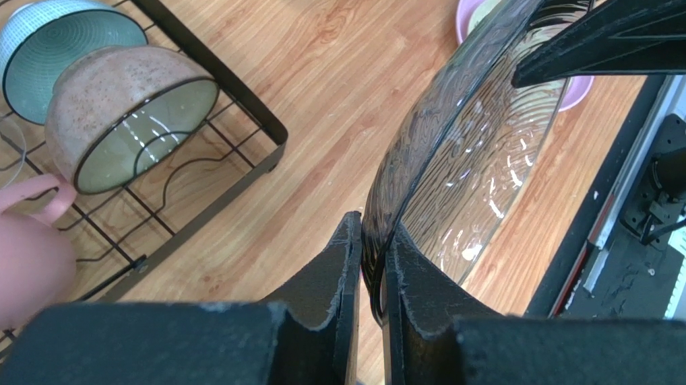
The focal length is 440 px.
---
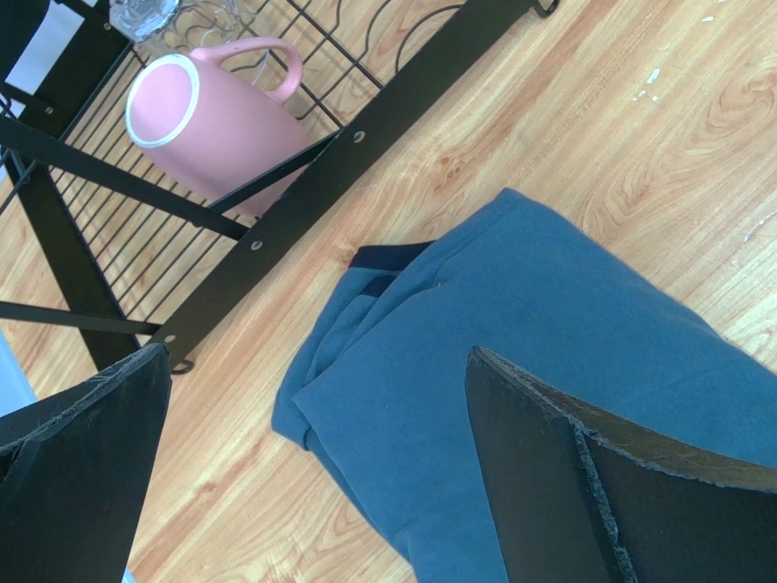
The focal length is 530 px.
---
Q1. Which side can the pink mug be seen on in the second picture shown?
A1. left

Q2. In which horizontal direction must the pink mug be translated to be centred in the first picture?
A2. right

